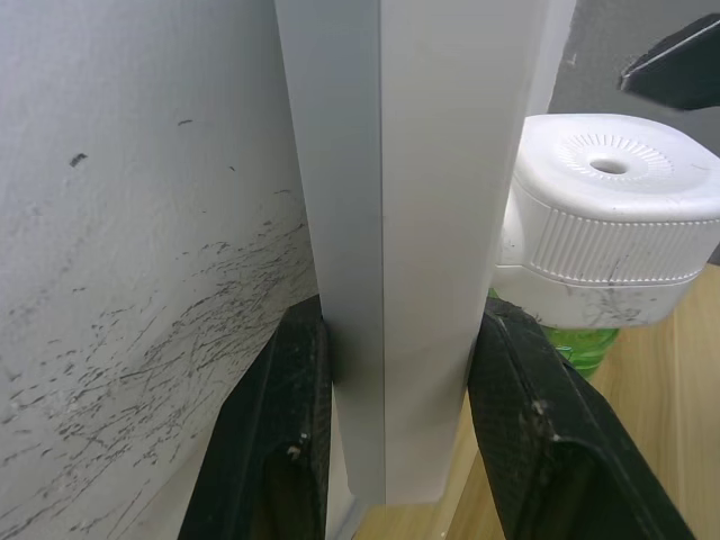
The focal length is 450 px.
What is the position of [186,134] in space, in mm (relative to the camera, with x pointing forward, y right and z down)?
(85, -34, -26)

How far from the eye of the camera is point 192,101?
0.277 feet

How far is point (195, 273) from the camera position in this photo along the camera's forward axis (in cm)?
9.7

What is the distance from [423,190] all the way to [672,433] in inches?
15.65

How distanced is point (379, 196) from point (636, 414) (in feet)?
1.29

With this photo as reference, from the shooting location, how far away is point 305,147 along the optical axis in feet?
0.20

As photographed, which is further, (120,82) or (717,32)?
(717,32)

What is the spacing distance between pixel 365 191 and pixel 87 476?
0.09 meters

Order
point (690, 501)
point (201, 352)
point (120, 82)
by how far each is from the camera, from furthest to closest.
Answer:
point (690, 501) > point (201, 352) > point (120, 82)

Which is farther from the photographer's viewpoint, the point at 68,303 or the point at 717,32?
the point at 717,32

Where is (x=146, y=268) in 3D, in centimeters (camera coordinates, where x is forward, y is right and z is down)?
(8.6, -4.2, 0.0)

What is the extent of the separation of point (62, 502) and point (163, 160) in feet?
0.24

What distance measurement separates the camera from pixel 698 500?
30.6cm

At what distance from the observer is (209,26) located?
0.272ft

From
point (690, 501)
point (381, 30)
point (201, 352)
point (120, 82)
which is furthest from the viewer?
point (690, 501)

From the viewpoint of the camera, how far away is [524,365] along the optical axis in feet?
0.21

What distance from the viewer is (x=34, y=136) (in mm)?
64

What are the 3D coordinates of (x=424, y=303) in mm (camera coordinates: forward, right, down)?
(72, 10, 6)

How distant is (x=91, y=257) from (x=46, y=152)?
18mm

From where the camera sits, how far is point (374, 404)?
0.09 metres

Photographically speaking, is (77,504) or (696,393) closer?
(77,504)

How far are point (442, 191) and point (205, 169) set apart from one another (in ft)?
0.18

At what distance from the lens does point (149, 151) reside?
8.0 cm
